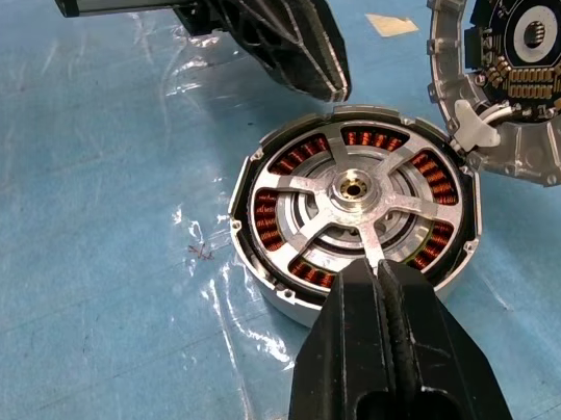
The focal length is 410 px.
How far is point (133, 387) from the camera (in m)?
0.16
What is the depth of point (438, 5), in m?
0.15
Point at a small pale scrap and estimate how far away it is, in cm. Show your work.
Pixel: (389, 26)
Endpoints: (372, 24), (417, 30)
Size in the image = sqrt((417 - 372)^2 + (30 - 24)^2) = 45 px
Actual size ≈ 3.0 cm
Distance from the camera = focal length * actual size / size in the image = 410 * 3.0 / 45 = 27.3 cm
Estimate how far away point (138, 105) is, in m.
0.24
